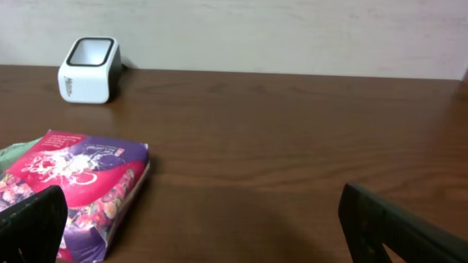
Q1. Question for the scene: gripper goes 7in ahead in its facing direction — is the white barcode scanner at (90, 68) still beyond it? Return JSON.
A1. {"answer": true}

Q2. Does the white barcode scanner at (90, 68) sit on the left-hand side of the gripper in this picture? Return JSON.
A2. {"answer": true}

